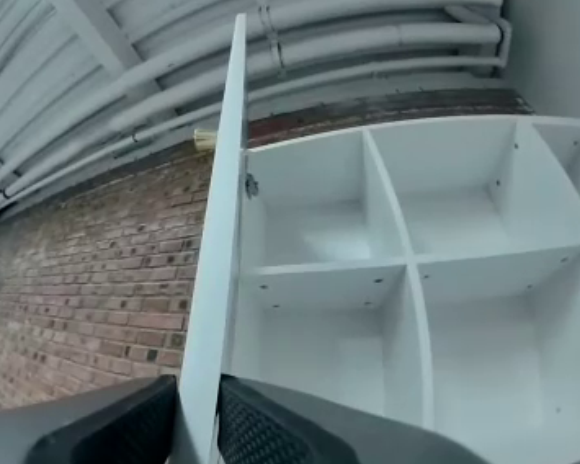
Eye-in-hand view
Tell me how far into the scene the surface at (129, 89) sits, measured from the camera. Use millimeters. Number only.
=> 895
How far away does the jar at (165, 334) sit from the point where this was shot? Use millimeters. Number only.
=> not in this picture
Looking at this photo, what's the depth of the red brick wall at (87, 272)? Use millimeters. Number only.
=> 864
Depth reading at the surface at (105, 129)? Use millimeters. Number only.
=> 1024
